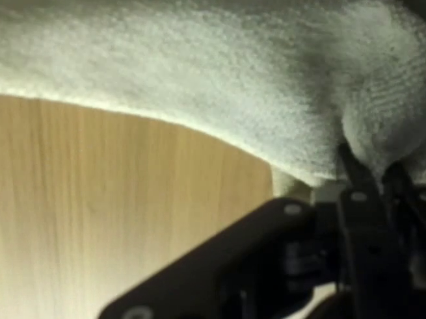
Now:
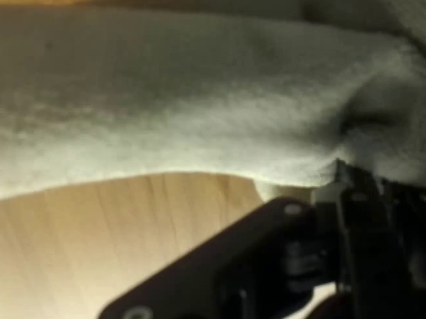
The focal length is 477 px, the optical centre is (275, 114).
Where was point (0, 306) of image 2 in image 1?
[90, 253]
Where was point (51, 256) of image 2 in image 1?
[156, 215]
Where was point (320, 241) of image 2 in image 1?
on the gripper
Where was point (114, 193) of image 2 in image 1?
[235, 169]
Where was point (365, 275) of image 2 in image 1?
on the gripper
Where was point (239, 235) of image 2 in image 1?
on the gripper
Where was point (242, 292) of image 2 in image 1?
on the gripper
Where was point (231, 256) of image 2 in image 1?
on the gripper
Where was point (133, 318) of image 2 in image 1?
on the gripper
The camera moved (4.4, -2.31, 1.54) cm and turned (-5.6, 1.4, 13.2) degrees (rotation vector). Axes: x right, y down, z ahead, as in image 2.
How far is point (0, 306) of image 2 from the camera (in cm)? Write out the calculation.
In image 1: (90, 253)
Lens distortion: small
Without the rotation = (90, 253) rotated by (5.6, -1.4, -13.2) degrees = (113, 244)
Disparity in x = 113 − 0 = 113 px
Pixels from centre = 113 − 275 = -162 px
Depth = (focal length × move right − pixels from centre × move ahead) ÷ disparity = (477 × 4.4 − (-162) × 1.54) ÷ 113 = (2098.8 − (-249.48)) ÷ 113 = 2348.28 ÷ 113 = 20.8 cm
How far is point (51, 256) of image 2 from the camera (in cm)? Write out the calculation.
In image 1: (156, 215)
Lens distortion: small
Without the rotation = (156, 215) rotated by (5.6, -1.4, -13.2) degrees = (167, 193)
Disparity in x = 167 − 51 = 116 px
Pixels from centre = 167 − 275 = -108 px
Depth = (focal length × move right − pixels from centre × move ahead) ÷ disparity = (477 × 4.4 − (-108) × 1.54) ÷ 116 = (2098.8 − (-166.32)) ÷ 116 = 2265.12 ÷ 116 = 19.5 cm
